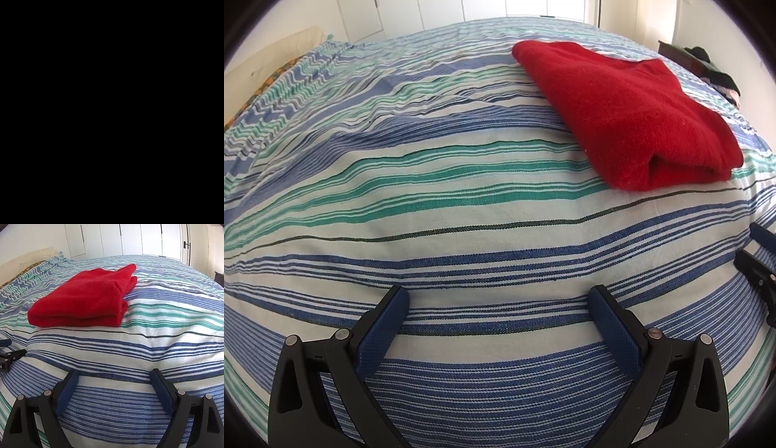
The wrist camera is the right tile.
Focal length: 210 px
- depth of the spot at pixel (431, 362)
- 7.8 cm
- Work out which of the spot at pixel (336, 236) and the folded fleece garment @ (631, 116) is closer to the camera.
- the folded fleece garment @ (631, 116)
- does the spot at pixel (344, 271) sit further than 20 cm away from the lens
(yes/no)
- no
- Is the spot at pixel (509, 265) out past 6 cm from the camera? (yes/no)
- yes
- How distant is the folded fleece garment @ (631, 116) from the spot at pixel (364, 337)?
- 16.1 cm
